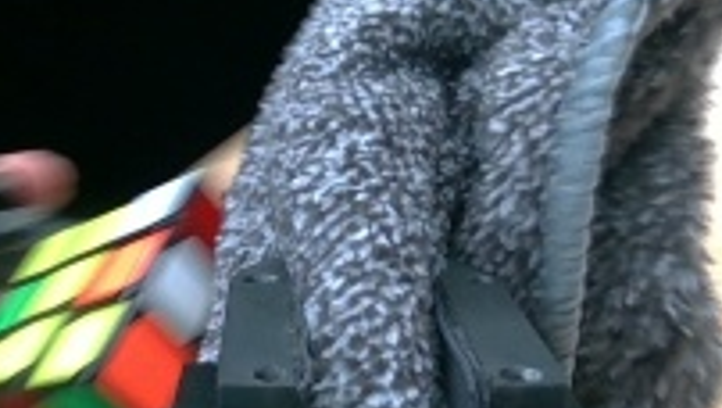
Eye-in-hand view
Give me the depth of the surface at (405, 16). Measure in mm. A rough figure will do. 99 mm.
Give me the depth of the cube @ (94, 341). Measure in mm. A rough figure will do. 140 mm.
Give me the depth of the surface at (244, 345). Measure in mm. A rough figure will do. 78 mm.
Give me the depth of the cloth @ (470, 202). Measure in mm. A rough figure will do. 99 mm.
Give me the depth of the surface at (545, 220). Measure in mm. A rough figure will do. 97 mm.
